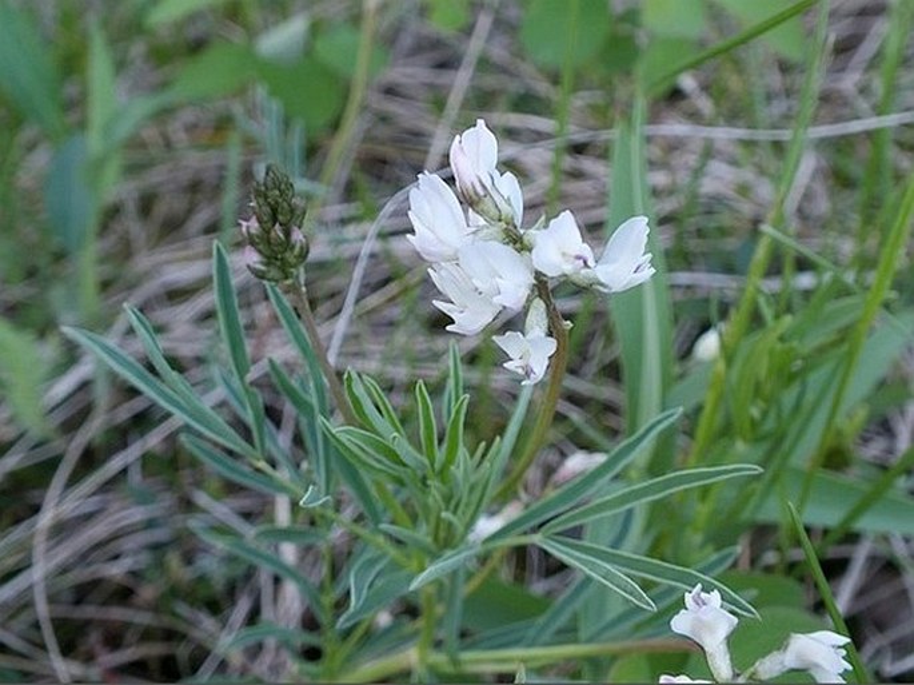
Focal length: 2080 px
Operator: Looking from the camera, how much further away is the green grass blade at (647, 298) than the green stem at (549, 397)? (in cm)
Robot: The front-to-back separation from the green stem at (549, 397) back to the green grass blade at (647, 298) is 8.8 cm.
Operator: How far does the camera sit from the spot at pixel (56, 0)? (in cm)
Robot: In camera coordinates, the spot at pixel (56, 0) has a depth of 60.5 cm.
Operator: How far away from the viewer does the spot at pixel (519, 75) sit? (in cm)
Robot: As far as I can tell, the spot at pixel (519, 75) is 60.0 cm from the camera.
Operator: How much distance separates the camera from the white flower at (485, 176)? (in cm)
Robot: From where the picture was taken, the white flower at (485, 176) is about 30.2 cm away.
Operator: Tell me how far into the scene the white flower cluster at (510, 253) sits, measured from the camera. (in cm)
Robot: The white flower cluster at (510, 253) appears at a camera distance of 29.8 cm.
